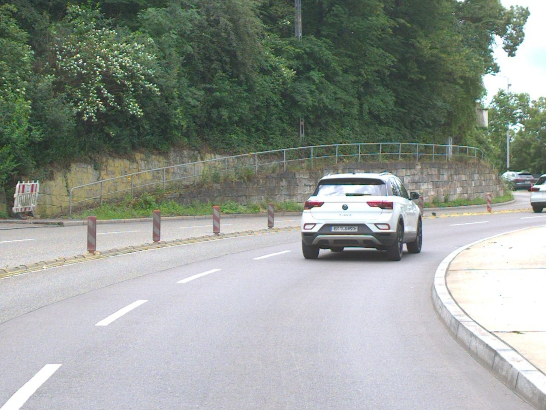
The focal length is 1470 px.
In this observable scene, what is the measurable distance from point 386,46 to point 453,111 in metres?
7.10

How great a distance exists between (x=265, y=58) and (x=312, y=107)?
4365mm

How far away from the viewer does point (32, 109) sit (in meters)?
41.7

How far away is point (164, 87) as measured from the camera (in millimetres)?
47730

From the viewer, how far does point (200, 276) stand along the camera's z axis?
2186 centimetres

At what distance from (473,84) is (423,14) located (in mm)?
7704

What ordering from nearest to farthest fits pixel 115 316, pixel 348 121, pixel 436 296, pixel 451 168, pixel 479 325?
pixel 479 325, pixel 115 316, pixel 436 296, pixel 348 121, pixel 451 168

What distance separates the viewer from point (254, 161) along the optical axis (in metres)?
55.3

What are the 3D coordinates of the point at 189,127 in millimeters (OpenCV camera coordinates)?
(-2918, -2673, 51124)

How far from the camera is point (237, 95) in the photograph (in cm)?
5313

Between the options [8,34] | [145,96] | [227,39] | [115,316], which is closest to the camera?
[115,316]

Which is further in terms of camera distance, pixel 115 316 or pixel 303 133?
pixel 303 133

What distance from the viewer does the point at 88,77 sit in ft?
148

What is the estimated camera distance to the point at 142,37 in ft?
158

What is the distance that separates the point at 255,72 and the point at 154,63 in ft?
22.0

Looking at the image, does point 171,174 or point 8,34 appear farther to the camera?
point 171,174

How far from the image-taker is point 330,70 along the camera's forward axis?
58.7 m

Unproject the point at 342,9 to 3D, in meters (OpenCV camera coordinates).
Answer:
(2.83, -7.97, 60.31)

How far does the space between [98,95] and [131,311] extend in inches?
1175

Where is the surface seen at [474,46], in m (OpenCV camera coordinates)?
(9.36, -7.33, 68.52)

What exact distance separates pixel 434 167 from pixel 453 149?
8238 mm

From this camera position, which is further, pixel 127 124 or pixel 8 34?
pixel 127 124

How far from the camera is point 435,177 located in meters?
65.1
